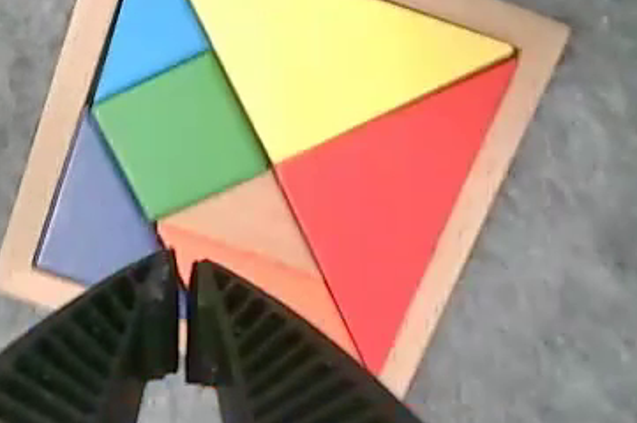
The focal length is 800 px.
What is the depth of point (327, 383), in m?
0.10
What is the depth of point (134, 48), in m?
0.22
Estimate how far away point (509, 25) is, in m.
0.21
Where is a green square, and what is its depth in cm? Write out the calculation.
Position in the image: (177, 131)
Edges: (122, 167), (240, 108)
Apparent size = √((240 - 122)² + (167 - 108)²) = 132 px
Physical size ≈ 3.7 cm
Depth = focal length · physical size / apparent size = 800 · 3.7 / 132 = 22.4 cm
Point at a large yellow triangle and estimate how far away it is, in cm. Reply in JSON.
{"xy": [322, 57], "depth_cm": 21.2}
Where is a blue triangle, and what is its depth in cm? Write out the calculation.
Position in the image: (157, 34)
Edges: (118, 12), (206, 37)
Apparent size = √((206 - 118)² + (37 - 12)²) = 91 px
Physical size ≈ 2.5 cm
Depth = focal length · physical size / apparent size = 800 · 2.5 / 91 = 22.0 cm
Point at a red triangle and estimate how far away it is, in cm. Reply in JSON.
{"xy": [373, 192], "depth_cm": 21.7}
